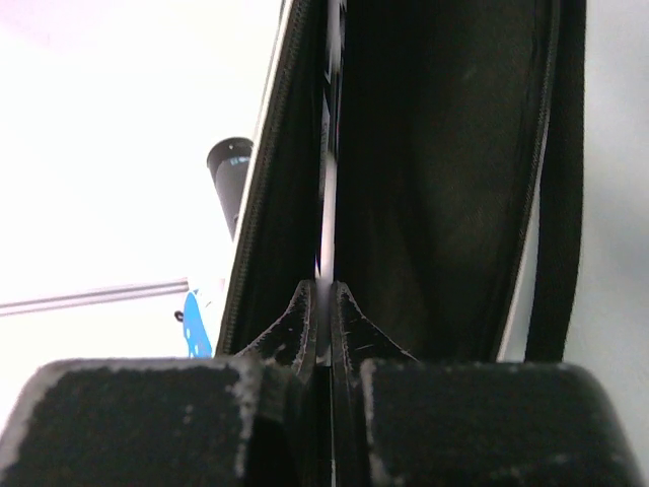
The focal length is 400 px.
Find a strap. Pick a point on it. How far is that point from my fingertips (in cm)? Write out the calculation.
Where the fingertips would meet: at (320, 285), depth: about 14.9 cm
Strap: at (562, 178), depth: about 18.0 cm
Forward = object depth - fingertip depth = 18.0 - 14.9 = 3.1 cm
Right of the fingertips: about 11.3 cm
Down from the fingertips: about -4.6 cm
Distance = sqrt(forward^2 + right^2 + down^2) = sqrt(3.1^2 + 11.3^2 + (-4.6)^2) = 12.6 cm
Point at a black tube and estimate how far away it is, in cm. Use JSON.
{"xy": [228, 157], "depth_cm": 47.8}
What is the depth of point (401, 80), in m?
0.204
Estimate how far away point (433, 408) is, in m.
0.030
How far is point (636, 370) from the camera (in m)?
0.164
